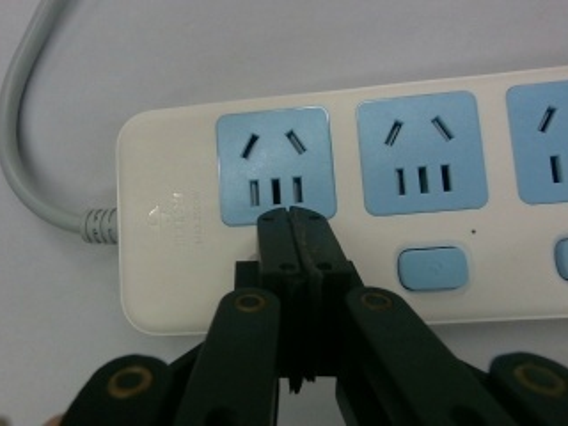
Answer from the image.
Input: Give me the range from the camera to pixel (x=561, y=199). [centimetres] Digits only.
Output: 11.0
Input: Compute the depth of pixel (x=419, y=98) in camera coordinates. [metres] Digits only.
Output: 0.115
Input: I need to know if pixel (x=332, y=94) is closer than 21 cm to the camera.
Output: Yes
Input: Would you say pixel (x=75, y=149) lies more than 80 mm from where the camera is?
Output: Yes
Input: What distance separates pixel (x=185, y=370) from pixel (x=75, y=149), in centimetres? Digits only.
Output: 12.2
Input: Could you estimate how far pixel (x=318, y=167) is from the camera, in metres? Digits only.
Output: 0.114
